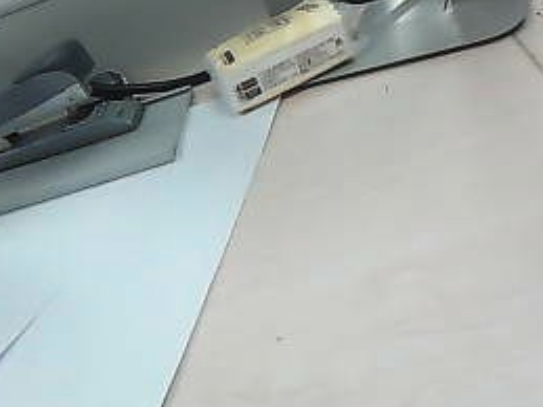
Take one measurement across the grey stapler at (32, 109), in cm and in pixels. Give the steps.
Real size ≈ 5.3 cm
Endpoints: (20, 75), (48, 156)
Size in pixels = √((48 - 20)² + (156 - 75)²) = 86 px
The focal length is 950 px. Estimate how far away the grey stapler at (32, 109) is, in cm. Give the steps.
Distance = focal length · real size / size in pixels = 950 · 5.3 / 86 = 58.5 cm
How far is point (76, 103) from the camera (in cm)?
60.6
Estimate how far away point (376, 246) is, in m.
0.406
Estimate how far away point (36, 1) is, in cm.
60.9
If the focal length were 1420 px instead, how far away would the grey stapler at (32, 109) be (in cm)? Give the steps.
Distance = focal length · real size / size in pixels = 1420 · 5.3 / 86 = 87.5 cm
